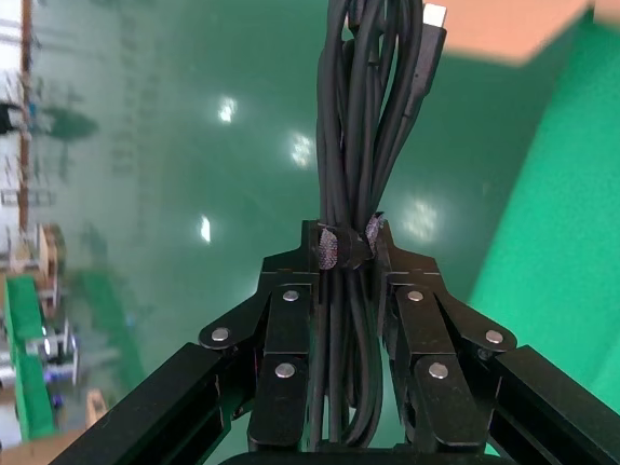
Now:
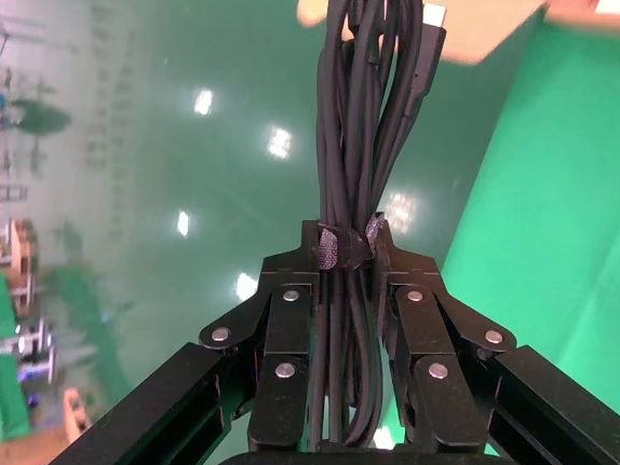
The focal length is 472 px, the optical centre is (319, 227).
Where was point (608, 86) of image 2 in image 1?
out of view
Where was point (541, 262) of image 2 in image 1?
[583, 267]
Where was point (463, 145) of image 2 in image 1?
[502, 148]
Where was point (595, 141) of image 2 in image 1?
out of view
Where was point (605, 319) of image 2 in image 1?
out of view
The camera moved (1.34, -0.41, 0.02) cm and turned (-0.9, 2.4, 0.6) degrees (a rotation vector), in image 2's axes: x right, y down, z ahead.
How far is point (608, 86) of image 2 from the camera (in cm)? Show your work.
In image 1: out of view, so can't triangulate
Depth by eye ≈ 30.4 cm
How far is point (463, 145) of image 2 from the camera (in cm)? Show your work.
In image 1: (502, 148)
Lens distortion: small
With the camera's turn undone = (502, 148) rotated by (0.9, -2.4, -0.6) degrees = (479, 140)
Shift in x = 479 - 463 = 16 px
Pixels from centre = 479 - 319 = 160 px
Depth = (focal length * move right - pixels from centre * move ahead) / shift = (472 * 1.34 - 160 * 0.02) / 16 = (632.48 - 3.2) / 16 = 629.28 / 16 = 39.3 cm
